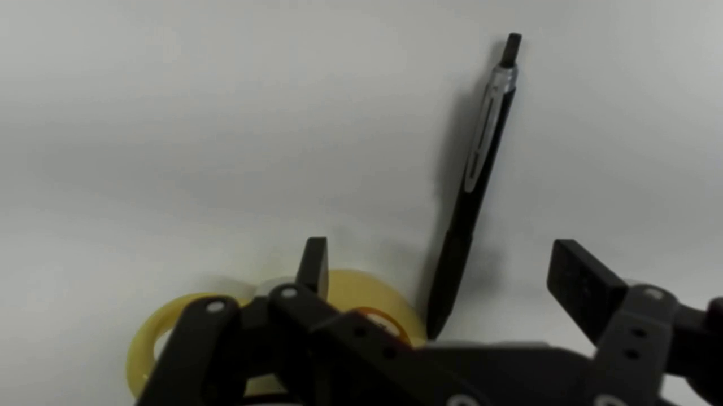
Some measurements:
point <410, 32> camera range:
15.4 cm.
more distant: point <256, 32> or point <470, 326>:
Point <470, 326>.
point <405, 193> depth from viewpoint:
17.8 cm.
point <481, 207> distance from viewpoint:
17.7 cm.
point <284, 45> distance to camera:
16.0 cm.
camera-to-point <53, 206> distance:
19.6 cm.
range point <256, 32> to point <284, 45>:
1.2 cm.
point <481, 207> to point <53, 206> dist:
19.8 cm.
